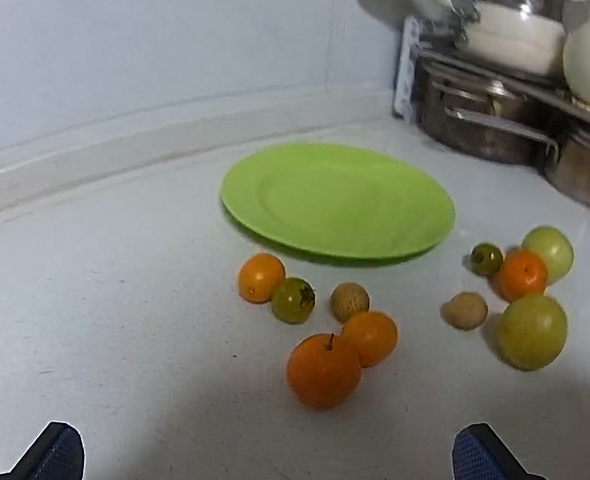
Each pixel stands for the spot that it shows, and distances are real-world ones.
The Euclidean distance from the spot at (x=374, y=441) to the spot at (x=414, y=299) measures 12.9 cm.
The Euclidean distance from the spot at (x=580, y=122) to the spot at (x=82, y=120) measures 60.0 cm.
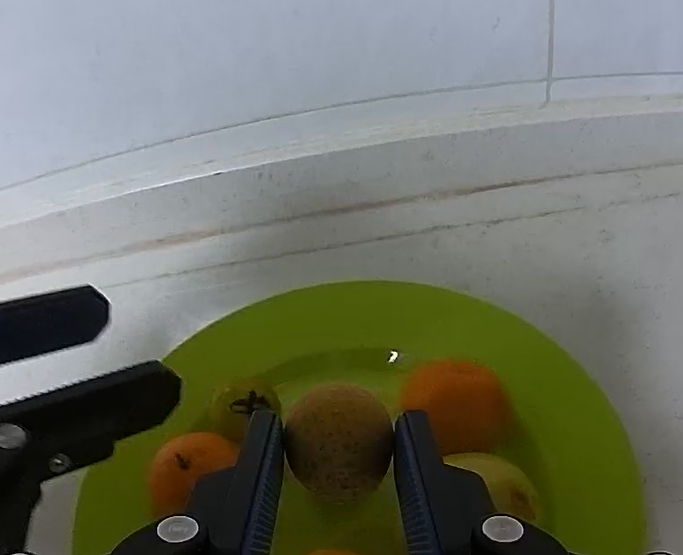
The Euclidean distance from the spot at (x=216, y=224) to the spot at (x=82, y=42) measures 13.6 cm.
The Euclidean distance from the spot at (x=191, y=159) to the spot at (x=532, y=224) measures 20.0 cm.
